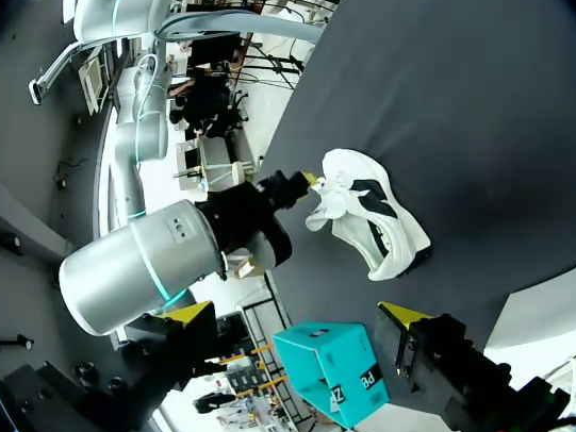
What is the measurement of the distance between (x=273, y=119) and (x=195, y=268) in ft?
8.35

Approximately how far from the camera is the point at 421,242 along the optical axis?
331 mm

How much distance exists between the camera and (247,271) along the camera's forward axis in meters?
2.88

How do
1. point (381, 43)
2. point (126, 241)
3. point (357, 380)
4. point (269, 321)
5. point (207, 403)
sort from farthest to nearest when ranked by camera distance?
point (269, 321), point (207, 403), point (357, 380), point (381, 43), point (126, 241)

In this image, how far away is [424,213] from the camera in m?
0.33

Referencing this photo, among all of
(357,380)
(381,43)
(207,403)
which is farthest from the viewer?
(207,403)

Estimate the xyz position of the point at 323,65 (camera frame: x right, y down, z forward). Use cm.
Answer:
(8.4, -37.8, 46.7)

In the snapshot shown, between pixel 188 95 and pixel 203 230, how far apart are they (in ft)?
11.45

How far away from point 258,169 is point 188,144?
4.759 feet

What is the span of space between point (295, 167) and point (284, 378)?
278.0cm

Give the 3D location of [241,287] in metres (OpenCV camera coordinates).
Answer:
(-0.728, 1.103, 3.295)

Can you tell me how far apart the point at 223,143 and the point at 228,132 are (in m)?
0.24

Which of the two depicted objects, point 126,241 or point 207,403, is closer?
point 126,241

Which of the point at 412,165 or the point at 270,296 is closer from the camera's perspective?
the point at 412,165

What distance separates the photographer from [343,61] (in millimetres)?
405

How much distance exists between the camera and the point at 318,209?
39.9 centimetres

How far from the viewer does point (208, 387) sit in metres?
2.42

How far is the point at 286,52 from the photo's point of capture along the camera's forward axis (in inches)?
76.49

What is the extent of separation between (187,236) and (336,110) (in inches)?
16.84

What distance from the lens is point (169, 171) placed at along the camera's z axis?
3586mm

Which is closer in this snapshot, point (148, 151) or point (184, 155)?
point (148, 151)

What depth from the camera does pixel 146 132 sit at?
50.8 centimetres

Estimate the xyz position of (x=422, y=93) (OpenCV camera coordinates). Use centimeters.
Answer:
(21.5, -20.2, 27.7)
